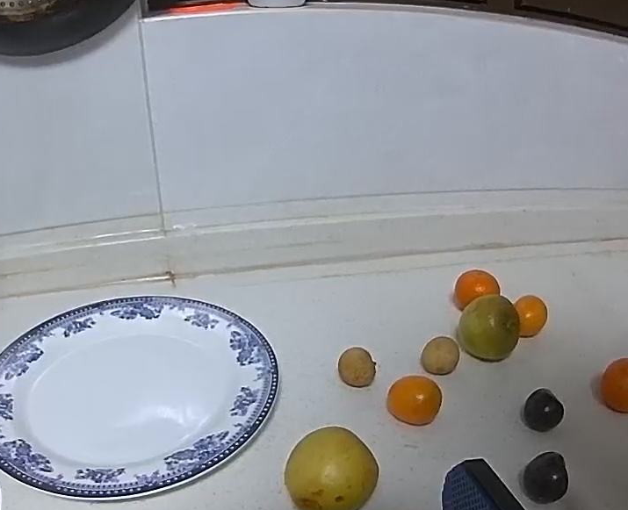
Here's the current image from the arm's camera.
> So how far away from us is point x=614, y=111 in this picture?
0.565 metres
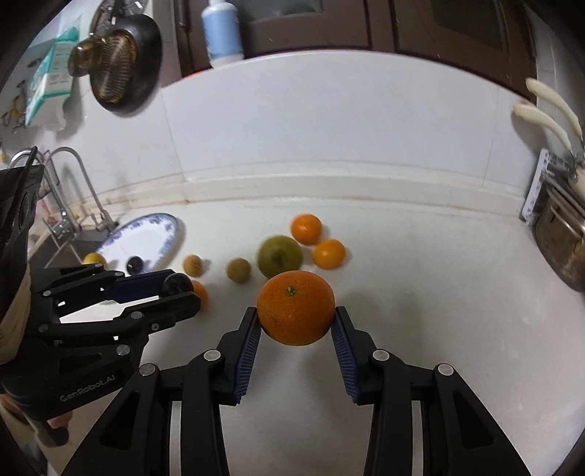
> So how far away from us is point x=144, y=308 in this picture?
0.105 metres
